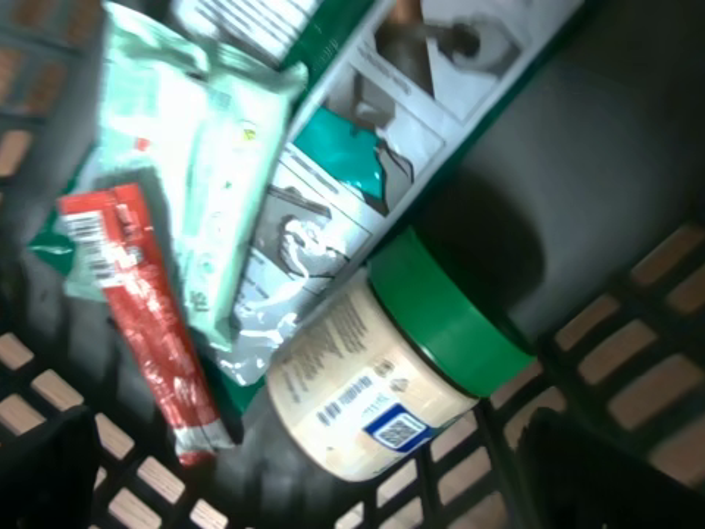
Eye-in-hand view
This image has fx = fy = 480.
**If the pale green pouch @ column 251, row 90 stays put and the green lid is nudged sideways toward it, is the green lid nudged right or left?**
left

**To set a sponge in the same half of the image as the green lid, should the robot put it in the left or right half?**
right

